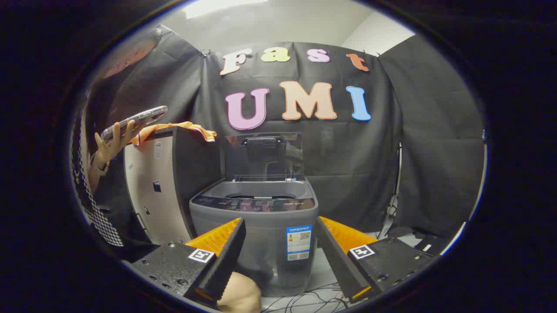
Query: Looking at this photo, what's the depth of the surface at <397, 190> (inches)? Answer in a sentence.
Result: Measured from the camera, the surface at <397, 190> is 31.0 inches away.
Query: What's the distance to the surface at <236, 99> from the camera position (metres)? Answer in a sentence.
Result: The surface at <236, 99> is at a depth of 0.795 metres.
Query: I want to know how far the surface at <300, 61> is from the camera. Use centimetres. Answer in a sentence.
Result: Seen from the camera, the surface at <300, 61> lies at a depth of 75.9 centimetres.
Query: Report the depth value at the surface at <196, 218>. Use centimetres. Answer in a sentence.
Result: The distance from the camera to the surface at <196, 218> is 31.3 centimetres.
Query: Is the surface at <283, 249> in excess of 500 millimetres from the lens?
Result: No
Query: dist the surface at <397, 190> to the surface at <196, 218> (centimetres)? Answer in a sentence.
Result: The segment joining the surface at <397, 190> and the surface at <196, 218> has a length of 118.5 centimetres.
